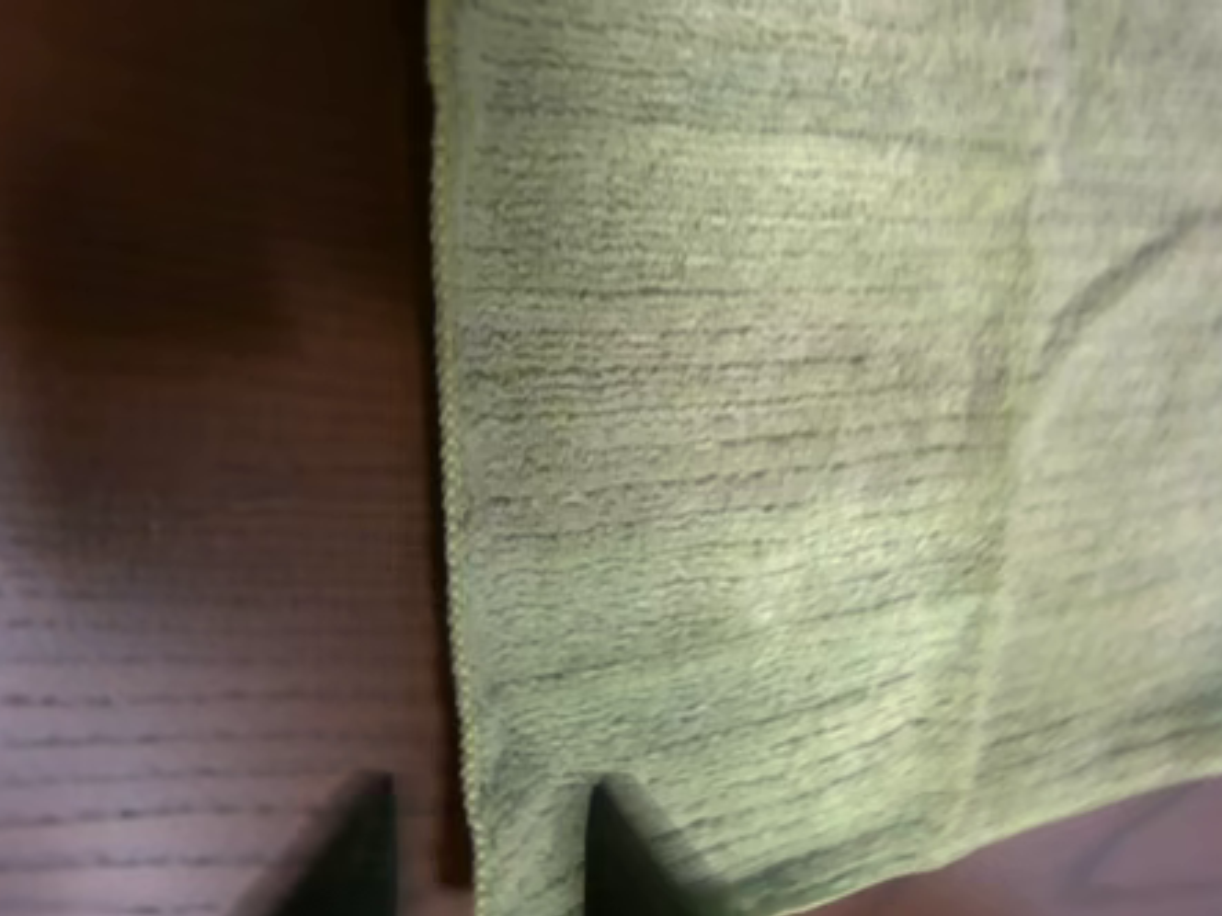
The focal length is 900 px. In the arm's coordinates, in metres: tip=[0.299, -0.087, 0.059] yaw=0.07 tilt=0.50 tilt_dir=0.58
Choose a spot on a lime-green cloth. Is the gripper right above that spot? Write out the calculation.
Lime-green cloth: at (900, 257)
Going straight down, the gripper lands at: (300, 603)
Gap right in the image ~ 0.131 m
Gap up in the image ~ 0.063 m
Image right, in the arm's axes = (cos(yaw), sin(yaw)) = (cos(0.07), sin(0.07)) = (0.998, 0.070)
Image up, in the arm's axes = (-sin(yaw), cos(yaw)) = (-0.070, 0.998)
Move = gap right * image right + gap up * image up = 0.131 * (0.998, 0.070) + 0.063 * (-0.070, 0.998) = (0.126, 0.072) m
New position = tip + move = (0.299, -0.087) + (0.126, 0.072) = (0.425, -0.015) m
Length of the move = sqrt(0.126**2 + 0.072**2) = 0.145 m
Lined up (within 0.02 m)? 0.145 >= 0.02, so no
